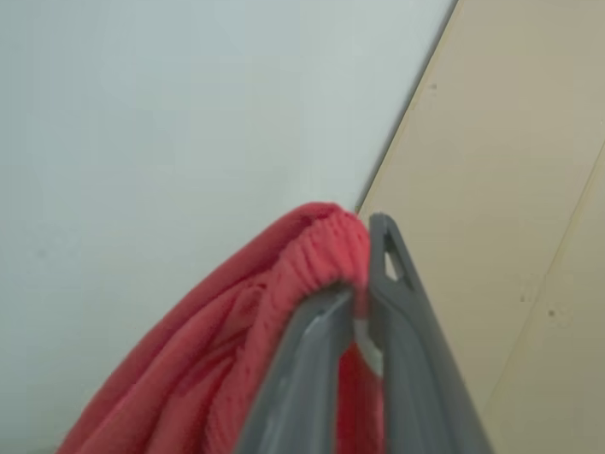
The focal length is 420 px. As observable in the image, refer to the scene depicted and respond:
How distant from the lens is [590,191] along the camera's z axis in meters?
0.622

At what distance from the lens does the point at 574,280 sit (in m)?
0.612

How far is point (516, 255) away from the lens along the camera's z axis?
65.5 cm

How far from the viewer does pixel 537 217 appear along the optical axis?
2.140 feet

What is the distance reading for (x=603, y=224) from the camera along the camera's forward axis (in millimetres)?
607

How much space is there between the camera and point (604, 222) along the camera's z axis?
60.7 centimetres

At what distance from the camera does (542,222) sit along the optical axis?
0.648 m

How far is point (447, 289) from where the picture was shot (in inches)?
26.91
